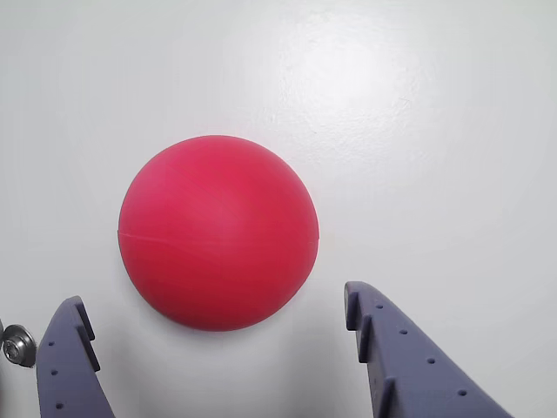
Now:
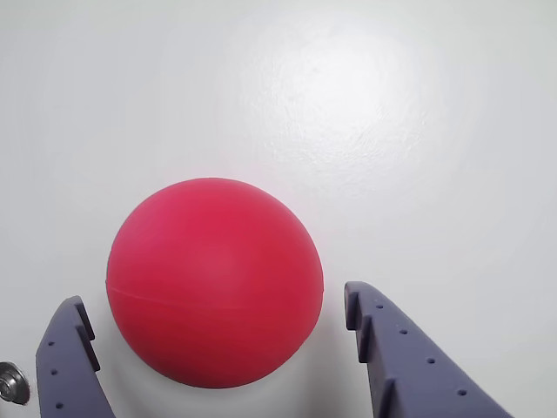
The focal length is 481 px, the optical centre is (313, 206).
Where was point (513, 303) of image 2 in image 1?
[498, 262]
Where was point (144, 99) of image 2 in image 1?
[153, 69]
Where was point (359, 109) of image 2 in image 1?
[352, 77]
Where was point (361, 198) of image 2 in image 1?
[353, 158]
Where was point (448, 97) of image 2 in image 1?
[434, 68]
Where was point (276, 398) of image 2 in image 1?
[272, 349]
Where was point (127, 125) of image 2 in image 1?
[137, 93]
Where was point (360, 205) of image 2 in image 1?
[352, 164]
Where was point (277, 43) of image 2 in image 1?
[276, 19]
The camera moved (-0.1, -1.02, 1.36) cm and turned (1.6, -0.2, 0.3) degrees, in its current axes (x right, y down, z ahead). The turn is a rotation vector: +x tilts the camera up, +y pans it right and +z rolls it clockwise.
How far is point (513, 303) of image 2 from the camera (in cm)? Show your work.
Same point in image 1: (498, 262)
Lens distortion: too large to triangulate
Depth ≈ 16.9 cm
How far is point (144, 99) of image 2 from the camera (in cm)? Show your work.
Same point in image 1: (153, 69)
Lens distortion: too large to triangulate
Depth ≈ 16.9 cm
